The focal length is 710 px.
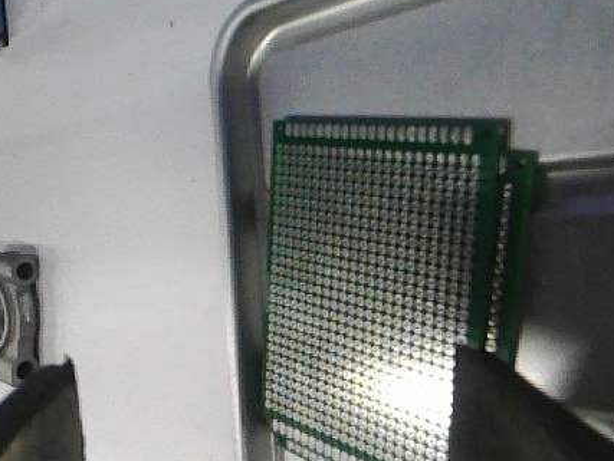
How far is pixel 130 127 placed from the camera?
23.1cm

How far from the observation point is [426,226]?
0.152 meters

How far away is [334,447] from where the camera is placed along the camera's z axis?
0.570 ft

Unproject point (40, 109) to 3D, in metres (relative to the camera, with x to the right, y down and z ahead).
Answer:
(-0.106, -0.048, 0.274)

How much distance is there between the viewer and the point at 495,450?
0.327 ft

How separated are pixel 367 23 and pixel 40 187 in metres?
0.171

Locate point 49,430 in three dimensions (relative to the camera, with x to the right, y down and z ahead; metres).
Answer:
(-0.036, 0.028, 0.098)

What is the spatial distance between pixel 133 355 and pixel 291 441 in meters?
0.078

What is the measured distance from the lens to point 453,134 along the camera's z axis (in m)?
0.147

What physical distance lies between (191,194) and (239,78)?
0.140 feet

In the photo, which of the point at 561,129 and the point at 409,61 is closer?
the point at 561,129

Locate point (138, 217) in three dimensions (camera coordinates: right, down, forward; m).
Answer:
(-0.056, -0.004, 0.231)

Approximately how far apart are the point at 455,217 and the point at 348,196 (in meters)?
0.028

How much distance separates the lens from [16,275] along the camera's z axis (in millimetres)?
280

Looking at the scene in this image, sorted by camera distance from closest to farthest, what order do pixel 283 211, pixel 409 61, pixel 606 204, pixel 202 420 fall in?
1. pixel 606 204
2. pixel 409 61
3. pixel 283 211
4. pixel 202 420

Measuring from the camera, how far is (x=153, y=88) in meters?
0.221

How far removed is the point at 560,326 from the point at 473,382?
1.47 inches

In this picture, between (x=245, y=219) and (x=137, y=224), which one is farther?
(x=137, y=224)

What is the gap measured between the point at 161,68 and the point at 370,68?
83 millimetres

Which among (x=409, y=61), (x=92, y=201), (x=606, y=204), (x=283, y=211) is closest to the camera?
(x=606, y=204)

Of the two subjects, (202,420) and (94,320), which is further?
(94,320)

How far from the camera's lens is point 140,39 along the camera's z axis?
22.4cm

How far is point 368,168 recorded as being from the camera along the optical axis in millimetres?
161
